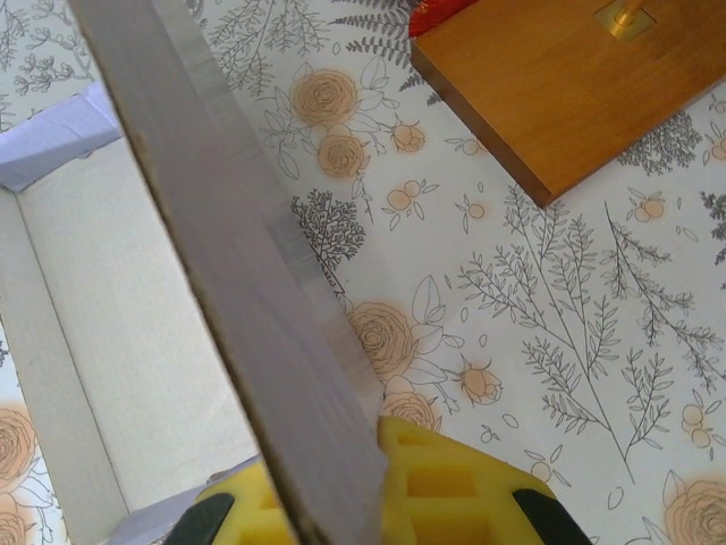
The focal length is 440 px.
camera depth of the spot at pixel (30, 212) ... 24.9 cm.
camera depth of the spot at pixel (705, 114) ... 24.9 cm.
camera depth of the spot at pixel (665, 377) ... 21.2 cm.
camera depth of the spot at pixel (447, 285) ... 23.0 cm.
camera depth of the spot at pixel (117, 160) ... 25.4 cm.
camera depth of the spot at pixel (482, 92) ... 24.0 cm.
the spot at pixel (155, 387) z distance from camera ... 22.1 cm.
